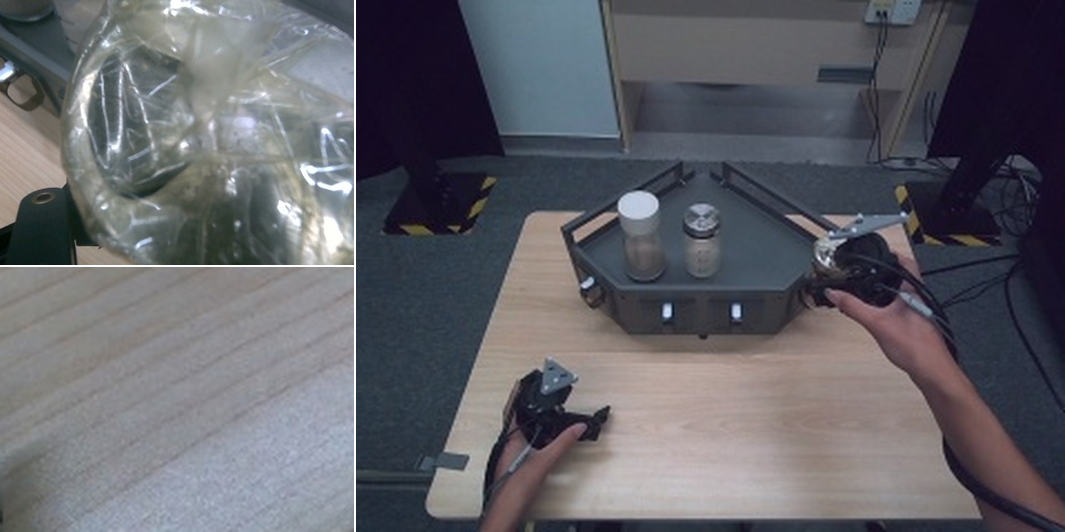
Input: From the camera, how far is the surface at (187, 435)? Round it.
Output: Around 11 cm.
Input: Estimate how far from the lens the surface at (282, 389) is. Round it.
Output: Around 11 cm.
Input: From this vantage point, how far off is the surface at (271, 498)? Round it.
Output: Around 10 cm.
